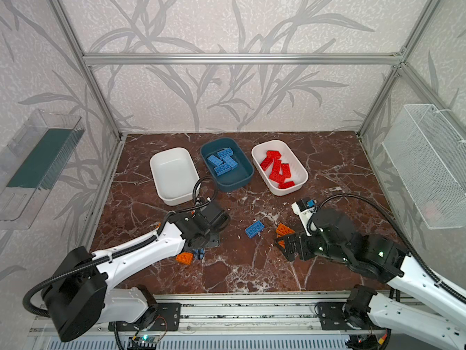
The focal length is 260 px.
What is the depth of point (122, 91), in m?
1.09
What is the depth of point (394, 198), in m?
1.05
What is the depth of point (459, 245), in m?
0.76
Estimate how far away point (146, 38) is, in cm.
92.1
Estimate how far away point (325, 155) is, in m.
1.16
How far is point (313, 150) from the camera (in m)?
1.17
